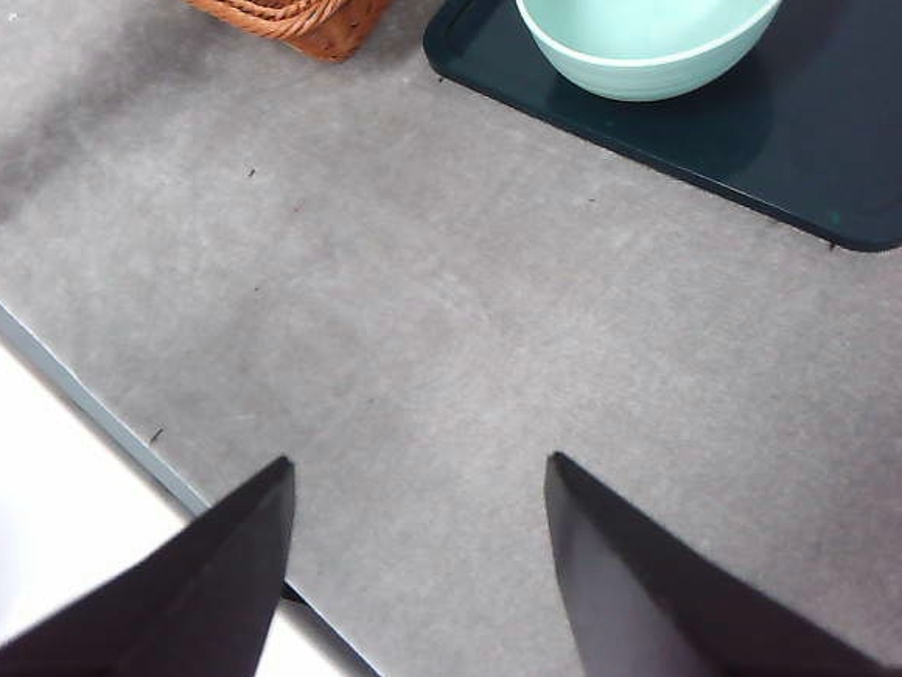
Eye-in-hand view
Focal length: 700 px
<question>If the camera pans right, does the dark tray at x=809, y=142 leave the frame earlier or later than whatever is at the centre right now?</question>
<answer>later</answer>
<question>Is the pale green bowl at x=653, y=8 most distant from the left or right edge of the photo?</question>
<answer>left</answer>
